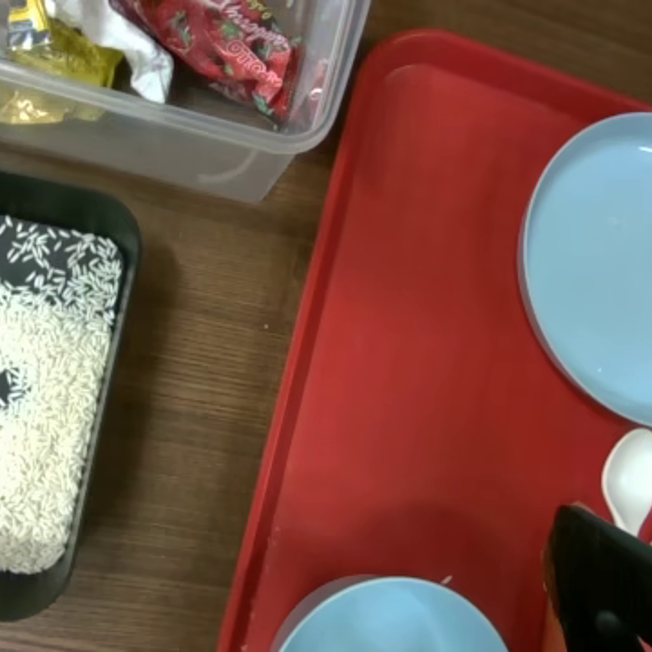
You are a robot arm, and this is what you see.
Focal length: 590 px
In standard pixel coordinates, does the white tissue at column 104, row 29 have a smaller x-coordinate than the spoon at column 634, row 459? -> Yes.
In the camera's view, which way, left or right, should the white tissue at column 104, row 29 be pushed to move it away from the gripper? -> Left.
